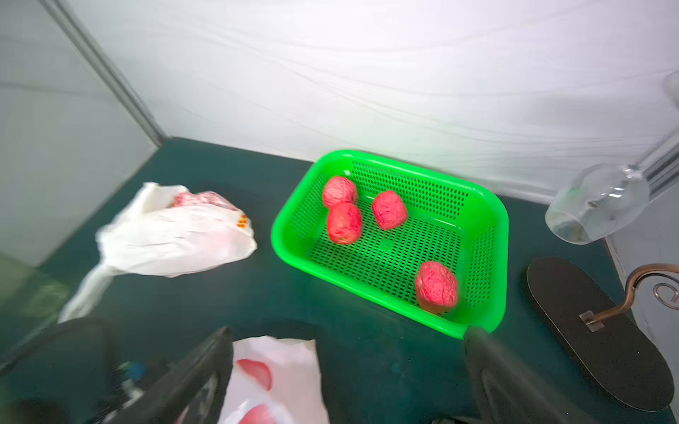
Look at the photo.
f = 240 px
1. camera to the green perforated plastic basket at (x=492, y=228) distance pls
Measure in cm. Roughly is fine. Just the number.
42
2. Is point (x=620, y=61) or point (x=209, y=292) the nearer one?
point (x=620, y=61)
3. Checking: how far is point (x=404, y=50) from my camera right now? Measure in cm. Roughly is fine. Just the number.
40
4. how far away is point (x=125, y=251) from the camera in this shot
Measure in cm. Roughly is fine. Just the number.
40
5. How far is point (x=314, y=291) from where the picture was taken? Measure in cm. Roughly is fine. Just the number.
45
6. Give the depth of point (x=625, y=346) relative to the camera. Measure in cm. Roughly is fine. Just the number.
37
7. the camera and point (x=579, y=78) less than 15 cm apart? Write 1 for yes and 0 for no.
0
